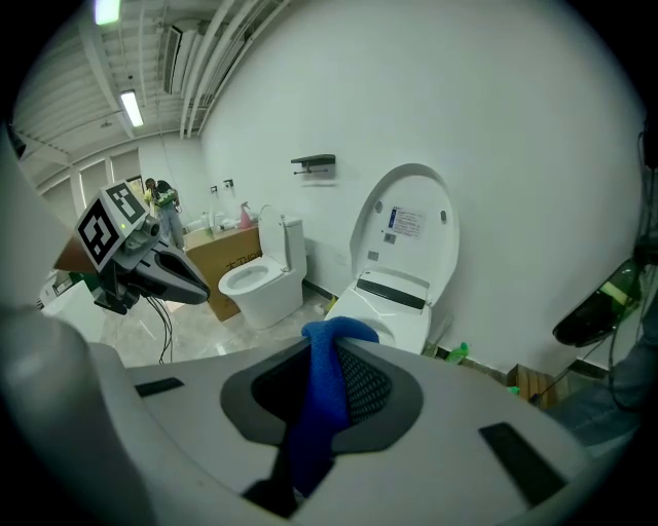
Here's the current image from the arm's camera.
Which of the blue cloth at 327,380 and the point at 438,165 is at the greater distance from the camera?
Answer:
That's the point at 438,165.
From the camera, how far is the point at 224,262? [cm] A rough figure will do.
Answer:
103 centimetres.
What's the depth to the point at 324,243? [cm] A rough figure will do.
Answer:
Its depth is about 113 centimetres.
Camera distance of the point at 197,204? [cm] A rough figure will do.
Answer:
Depth: 318 centimetres.
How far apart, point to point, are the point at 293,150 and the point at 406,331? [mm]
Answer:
1283 millimetres
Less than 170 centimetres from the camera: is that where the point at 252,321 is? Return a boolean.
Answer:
true
